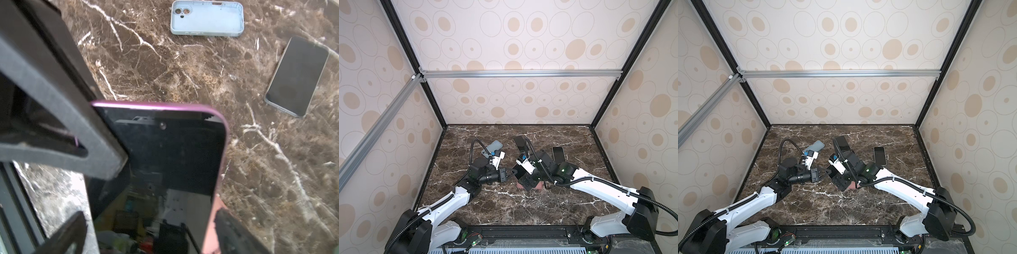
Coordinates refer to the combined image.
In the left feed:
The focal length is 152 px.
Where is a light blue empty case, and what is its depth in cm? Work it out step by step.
Position in the image: (207, 18)
Edge pixels: (170, 17), (243, 19)
Size in pixels = sqrt((243 - 170)^2 + (19 - 17)^2) = 73 px
Physical size ≈ 15.2 cm
Depth = focal length * physical size / size in pixels = 152 * 15.2 / 73 = 31.6 cm
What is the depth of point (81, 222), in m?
0.089
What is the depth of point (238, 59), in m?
0.301
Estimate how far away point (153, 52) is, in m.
0.316
